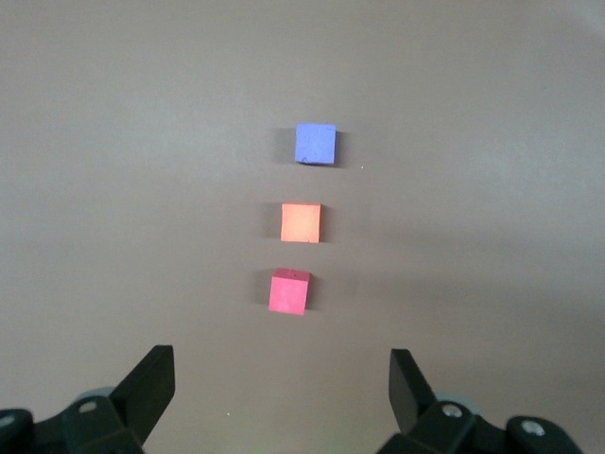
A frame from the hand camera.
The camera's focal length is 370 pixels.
**Question:** Give me the range from the camera to the spot at pixel (189, 211). Answer in millimeters. Leave out the unit.
**Answer:** 658

**Question:** How far do you reckon the spot at pixel (444, 102) is from the spot at pixel (166, 313) (millimeters)? Leave out the unit.
**Answer:** 621

**Question:** So which is further, the spot at pixel (490, 51) or the spot at pixel (129, 336)?
**Answer:** spot at pixel (129, 336)

**Question:** So how far away from us is the spot at pixel (562, 375) in this picture (millimeters)? Leave out the unit.
**Answer:** 657

**Question:** What's the depth to the spot at pixel (379, 29) (millimeters)? Leave out the unit.
**Answer:** 598

**Question:** I'd like the distance from the camera to the spot at pixel (166, 313). Answer in millimeters. Leave out the unit.
**Answer:** 686

**Question:** From this vantage point, how far off is the spot at pixel (444, 102) (millimeters)? Leave out the unit.
**Answer:** 608

